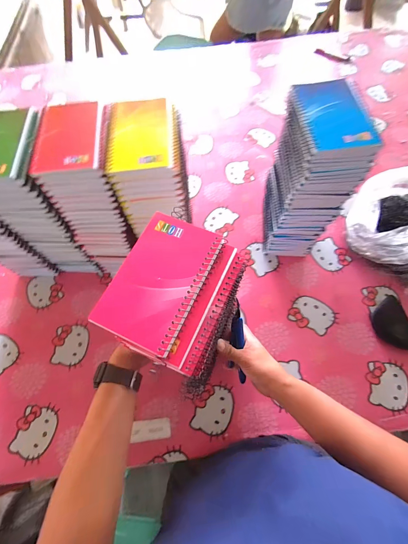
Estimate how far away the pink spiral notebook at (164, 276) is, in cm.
24.9
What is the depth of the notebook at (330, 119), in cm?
32.9
